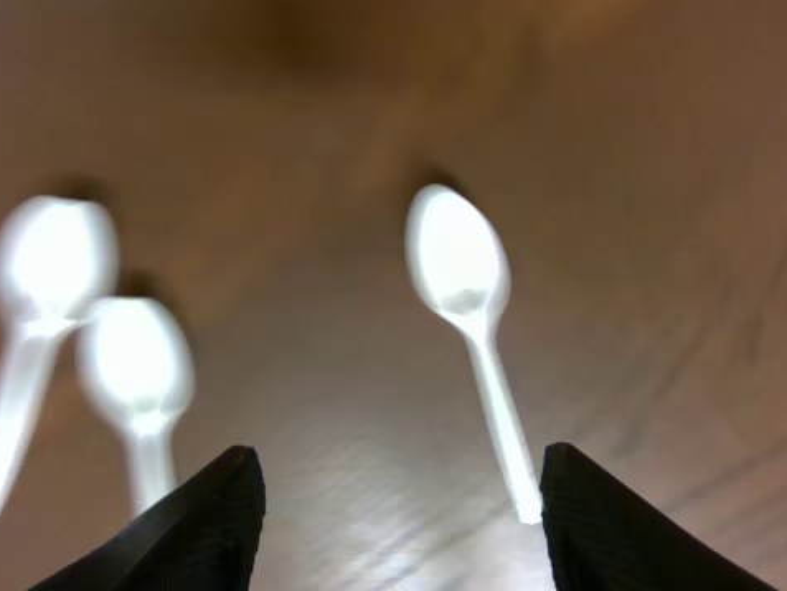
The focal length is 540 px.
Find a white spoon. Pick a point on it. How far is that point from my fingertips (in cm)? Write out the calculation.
Where the fingertips would meet: pixel (391, 488), depth ≈ 9.5 cm
White spoon: pixel (136, 362), depth ≈ 25.3 cm
Forward = object depth - fingertip depth = 25.3 - 9.5 = 15.8 cm
Right of the fingertips ≈ -12.2 cm
Down from the fingertips ≈ -0.1 cm
Total distance = √(forward² + right² + down²) = √(15.8² + (-12.2)² + (-0.1)²) = 20.0 cm
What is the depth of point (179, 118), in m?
0.24
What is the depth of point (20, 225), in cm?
24.6
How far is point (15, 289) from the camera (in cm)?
24.9
